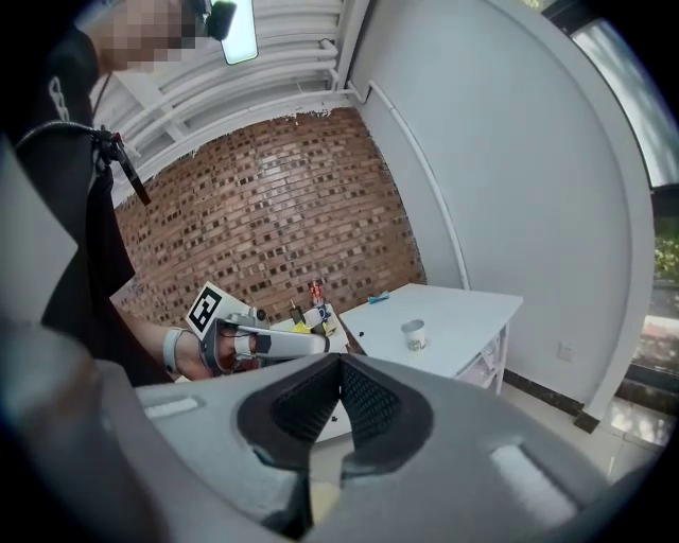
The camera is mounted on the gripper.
**What is the true 3D distance from the cup at (414, 335) to the spot at (272, 281)?**
about 94.7 cm

**Say the depth of the cup at (414, 335).**
about 43.7 cm

**What distance separates the spot at (326, 415) from the spot at (451, 293)?**
about 88.3 cm

**hey which is further back, the spot at (451, 293) or the spot at (272, 281)**
the spot at (272, 281)

**What's the distance from my viewpoint to the spot at (328, 181)?**
about 113.6 cm

**Give the 3D distance separating the spot at (364, 375) and the spot at (440, 299).**
about 82.6 cm

**Along the viewing direction, how far away is the spot at (326, 415)?**
about 8.6 cm

**Distance from the spot at (328, 181) to the spot at (332, 154)?**
about 27.0 cm

